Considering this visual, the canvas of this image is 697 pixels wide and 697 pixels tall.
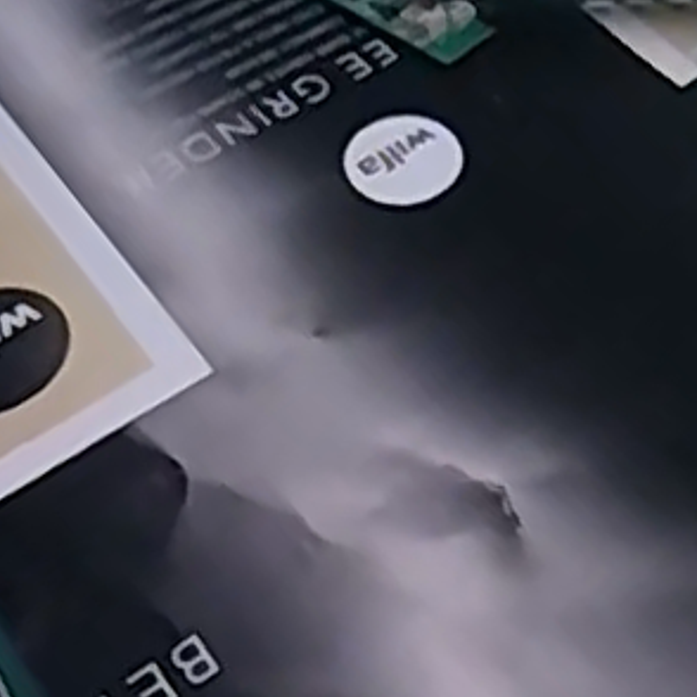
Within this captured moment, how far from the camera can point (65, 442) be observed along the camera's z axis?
35.5 cm

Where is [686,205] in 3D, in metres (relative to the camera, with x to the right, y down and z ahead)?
(0.095, -0.040, 0.381)

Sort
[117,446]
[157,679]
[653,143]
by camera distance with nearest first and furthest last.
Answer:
[157,679]
[117,446]
[653,143]

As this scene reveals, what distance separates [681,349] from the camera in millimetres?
347

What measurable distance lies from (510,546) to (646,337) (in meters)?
0.069

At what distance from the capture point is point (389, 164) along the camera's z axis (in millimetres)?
400

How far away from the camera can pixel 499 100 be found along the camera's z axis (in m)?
0.411

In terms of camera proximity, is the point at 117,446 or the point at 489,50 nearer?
the point at 117,446

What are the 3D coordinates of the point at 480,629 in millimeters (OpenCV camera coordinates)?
(30, 63, 310)

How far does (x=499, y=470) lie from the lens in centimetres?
33.3

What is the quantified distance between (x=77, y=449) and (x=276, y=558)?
0.064m

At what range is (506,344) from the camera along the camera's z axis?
1.158 ft

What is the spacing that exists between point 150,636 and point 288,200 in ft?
0.453

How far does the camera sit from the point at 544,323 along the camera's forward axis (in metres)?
0.355

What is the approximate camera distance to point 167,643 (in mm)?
318

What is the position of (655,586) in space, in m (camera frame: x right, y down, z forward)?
(0.070, 0.054, 0.309)

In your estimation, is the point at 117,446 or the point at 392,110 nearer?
the point at 117,446

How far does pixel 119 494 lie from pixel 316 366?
59 millimetres

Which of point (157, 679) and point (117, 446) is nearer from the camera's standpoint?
point (157, 679)

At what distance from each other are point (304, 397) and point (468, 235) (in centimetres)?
6.7

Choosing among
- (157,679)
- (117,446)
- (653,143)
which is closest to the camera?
(157,679)

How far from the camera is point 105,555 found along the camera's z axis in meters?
0.333

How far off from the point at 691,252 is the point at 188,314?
137 mm
